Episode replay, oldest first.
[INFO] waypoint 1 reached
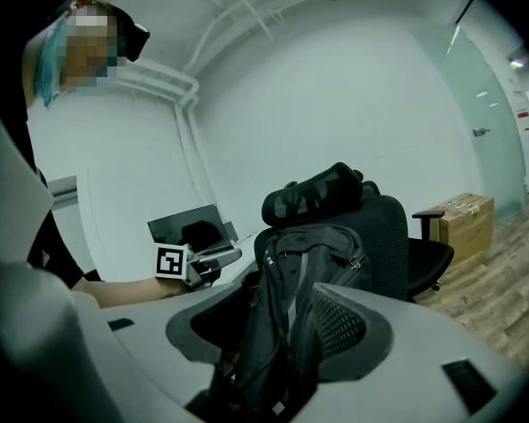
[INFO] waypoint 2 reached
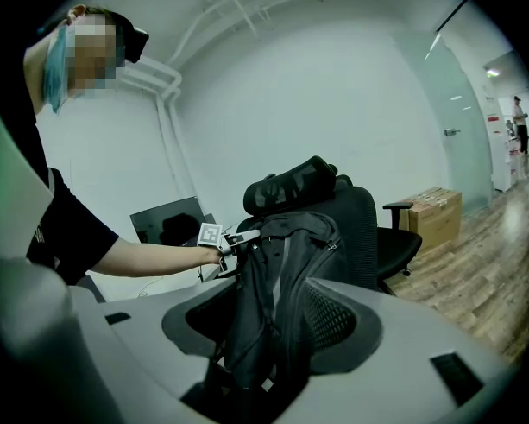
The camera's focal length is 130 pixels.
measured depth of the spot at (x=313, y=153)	1.25 metres
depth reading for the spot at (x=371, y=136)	1.02 metres
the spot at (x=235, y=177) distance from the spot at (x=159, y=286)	1.29 metres
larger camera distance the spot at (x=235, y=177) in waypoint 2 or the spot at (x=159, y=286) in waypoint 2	The spot at (x=235, y=177) in waypoint 2
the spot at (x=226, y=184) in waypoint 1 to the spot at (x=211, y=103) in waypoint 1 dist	1.29 metres
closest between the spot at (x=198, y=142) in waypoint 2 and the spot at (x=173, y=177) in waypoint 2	The spot at (x=173, y=177) in waypoint 2
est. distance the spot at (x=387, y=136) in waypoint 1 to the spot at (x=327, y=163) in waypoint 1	0.68 metres
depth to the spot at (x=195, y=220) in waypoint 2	1.16 metres
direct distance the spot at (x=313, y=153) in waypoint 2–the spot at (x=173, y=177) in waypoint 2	1.61 metres
